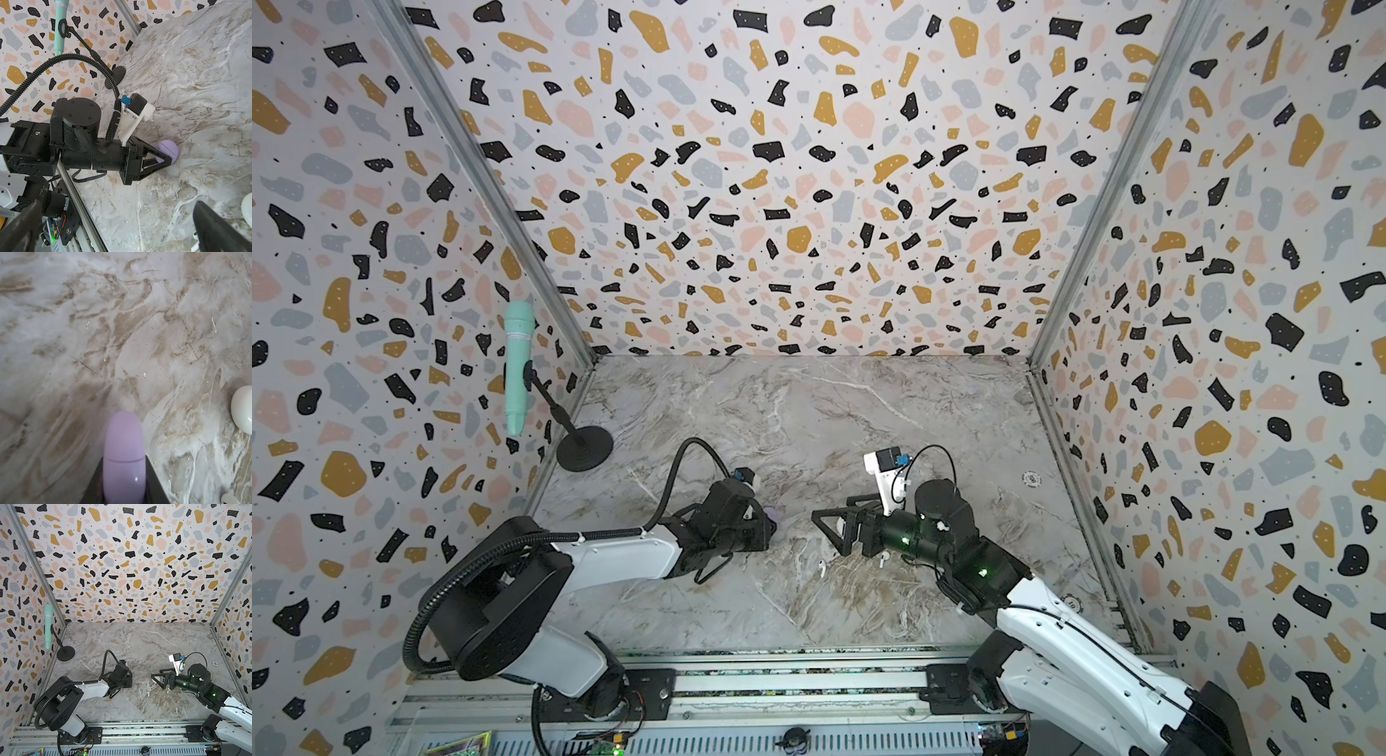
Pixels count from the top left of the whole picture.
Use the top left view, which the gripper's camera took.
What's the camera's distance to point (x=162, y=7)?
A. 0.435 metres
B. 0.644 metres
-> B
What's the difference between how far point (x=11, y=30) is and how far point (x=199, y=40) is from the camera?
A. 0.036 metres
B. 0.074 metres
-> B
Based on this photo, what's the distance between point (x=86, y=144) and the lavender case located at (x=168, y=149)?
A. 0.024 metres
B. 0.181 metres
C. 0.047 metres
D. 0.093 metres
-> B
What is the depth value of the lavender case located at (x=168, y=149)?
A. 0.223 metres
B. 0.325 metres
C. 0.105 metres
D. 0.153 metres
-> B
